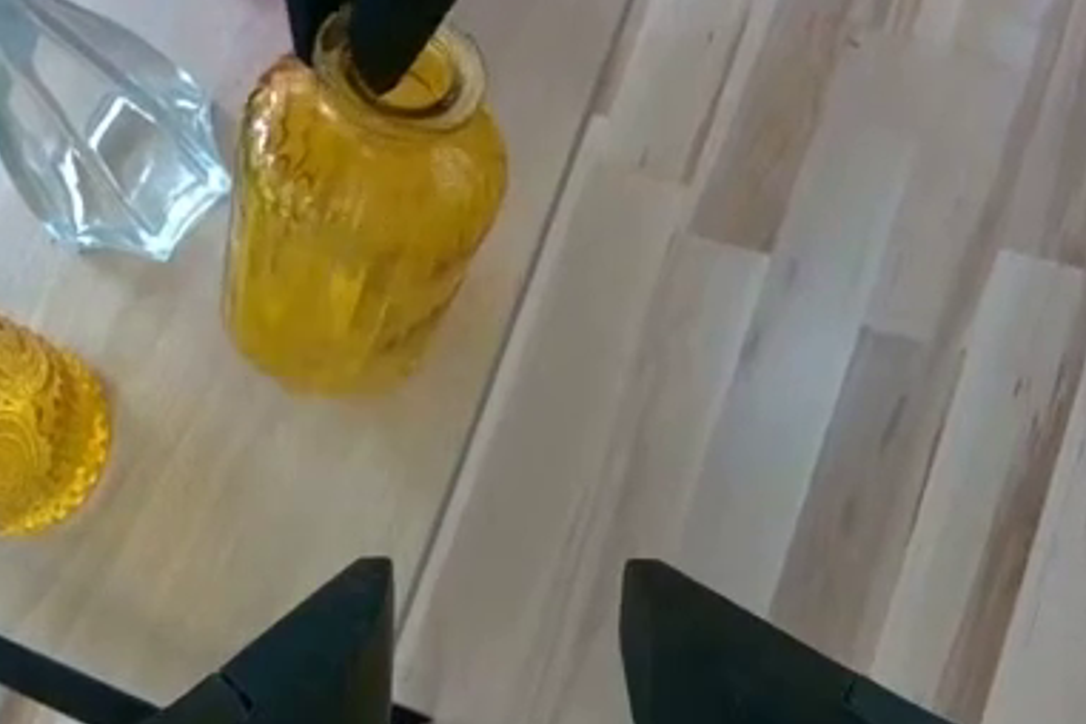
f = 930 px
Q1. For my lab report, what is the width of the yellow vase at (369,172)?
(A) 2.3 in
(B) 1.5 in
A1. A

